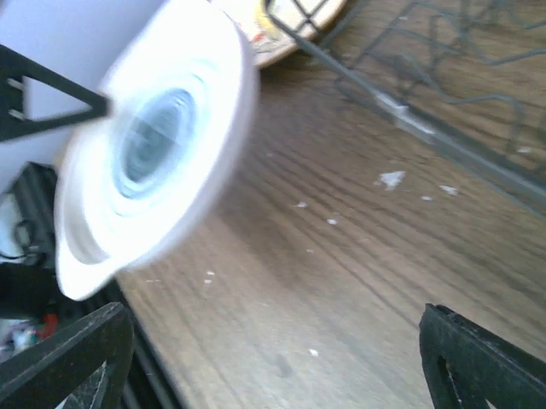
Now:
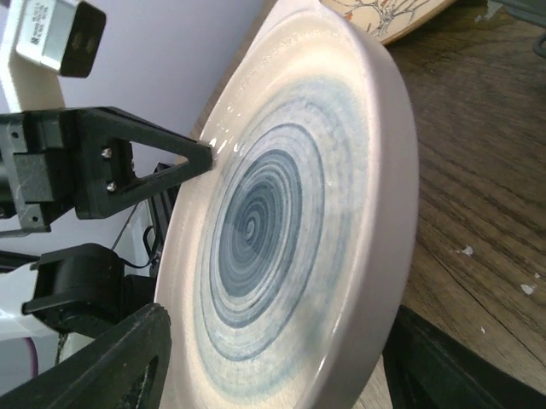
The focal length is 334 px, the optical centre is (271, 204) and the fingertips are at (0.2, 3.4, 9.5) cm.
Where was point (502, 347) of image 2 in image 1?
[318, 257]
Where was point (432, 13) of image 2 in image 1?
[282, 55]
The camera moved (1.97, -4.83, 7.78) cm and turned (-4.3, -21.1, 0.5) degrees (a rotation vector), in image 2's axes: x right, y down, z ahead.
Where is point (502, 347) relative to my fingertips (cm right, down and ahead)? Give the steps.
In image 1: (318, 257)
Lens distortion: small
Corrected for the turn = (318, 257) rotated by (4.3, 21.1, -0.5) degrees = (456, 236)
Shift in y = 236 - 347 = -111 px
Pixels from centre = 236 - 204 = 32 px
Depth = (focal length * move down - pixels from centre * move ahead) / shift = (334 * (-4.83) - 32 * 7.78) / (-111) = (-1613.22 - 248.96) / (-111) = -1862.18 / (-111) = 16.8 cm
Right of the camera ~ 11.8 cm
Down from the camera ~ 7.3 cm
Offset = (right, down, depth) - fingertips = (11.8, 7.3, 16.8) - (0.2, 3.4, 9.5) = (11.6, 3.9, 7.3) cm
Is that point where the fingertips would close? no
